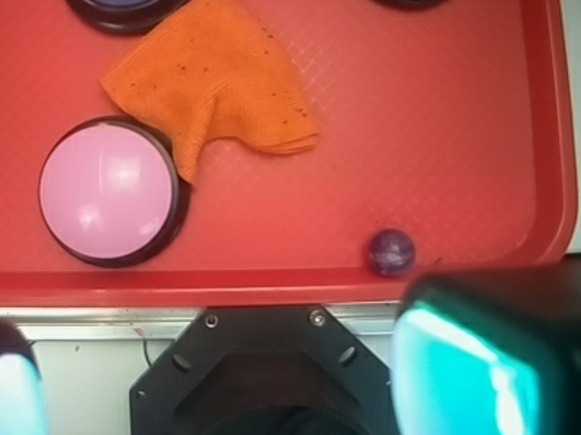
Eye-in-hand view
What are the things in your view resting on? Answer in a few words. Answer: A red tray
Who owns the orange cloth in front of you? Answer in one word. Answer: Unknown
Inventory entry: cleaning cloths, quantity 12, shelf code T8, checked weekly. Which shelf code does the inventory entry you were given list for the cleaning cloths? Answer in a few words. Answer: Shelf code T8
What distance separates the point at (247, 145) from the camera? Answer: approx. 11.1 inches
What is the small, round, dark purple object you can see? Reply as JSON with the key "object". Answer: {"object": "ball"}
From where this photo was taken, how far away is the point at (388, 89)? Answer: approx. 11.6 inches
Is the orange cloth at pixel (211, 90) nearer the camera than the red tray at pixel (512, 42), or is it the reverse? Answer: the orange cloth
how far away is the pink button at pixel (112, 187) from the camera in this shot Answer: approx. 9.3 inches
